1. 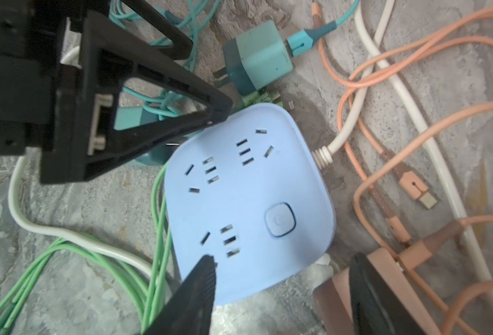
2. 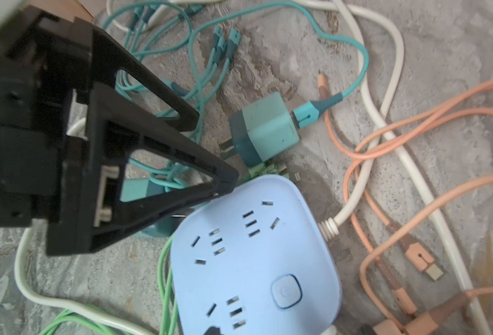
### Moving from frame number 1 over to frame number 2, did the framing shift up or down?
Up.

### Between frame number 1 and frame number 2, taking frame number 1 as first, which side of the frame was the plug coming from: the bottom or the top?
The top.

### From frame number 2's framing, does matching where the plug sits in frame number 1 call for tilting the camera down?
Yes.

